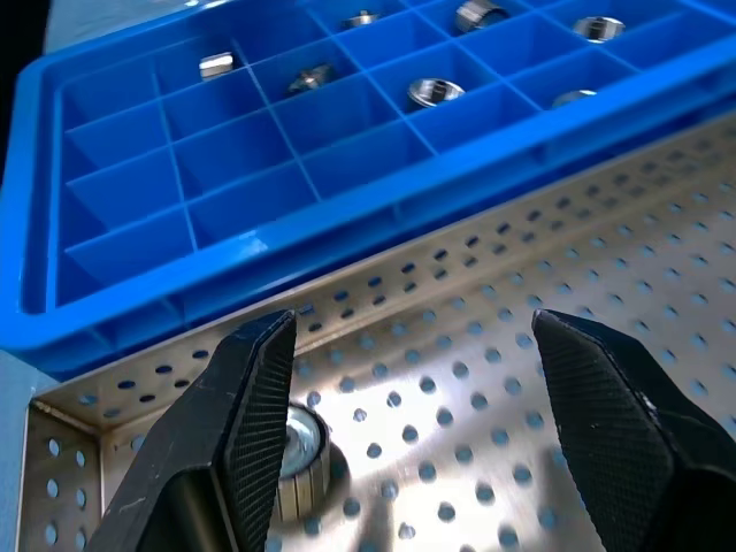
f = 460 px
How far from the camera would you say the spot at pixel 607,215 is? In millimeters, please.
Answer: about 214 mm
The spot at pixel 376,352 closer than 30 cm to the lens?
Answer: yes
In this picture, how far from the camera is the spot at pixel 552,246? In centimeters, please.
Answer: about 20.9 cm
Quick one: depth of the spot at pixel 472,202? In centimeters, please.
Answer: about 18.5 cm
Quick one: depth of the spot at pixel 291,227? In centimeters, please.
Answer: about 16.6 cm
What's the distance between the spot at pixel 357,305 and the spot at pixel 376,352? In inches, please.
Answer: about 0.8 in
